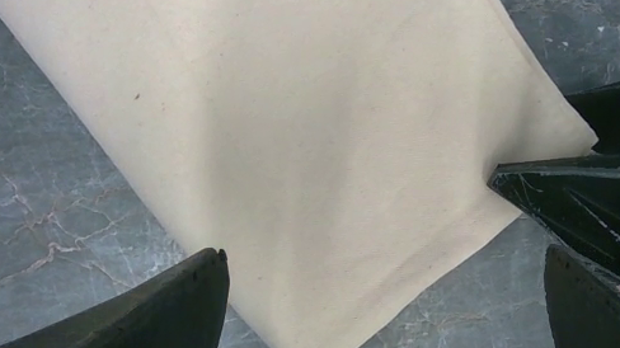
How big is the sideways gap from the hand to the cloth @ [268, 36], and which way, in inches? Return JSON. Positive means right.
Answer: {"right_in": -2.0}
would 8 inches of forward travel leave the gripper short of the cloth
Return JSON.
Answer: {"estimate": false}
